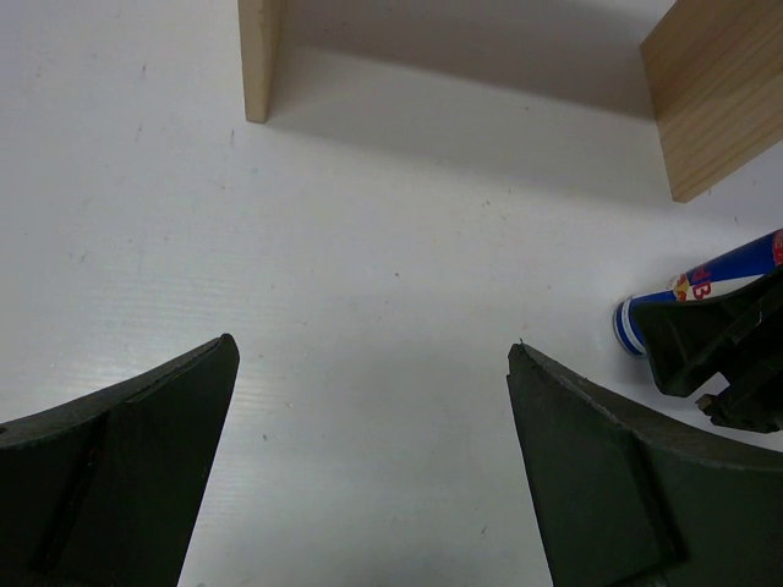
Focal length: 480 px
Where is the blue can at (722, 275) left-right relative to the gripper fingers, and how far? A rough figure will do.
Maybe 0.22 m right.
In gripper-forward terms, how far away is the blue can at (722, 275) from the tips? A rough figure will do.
Close to 0.13 m.
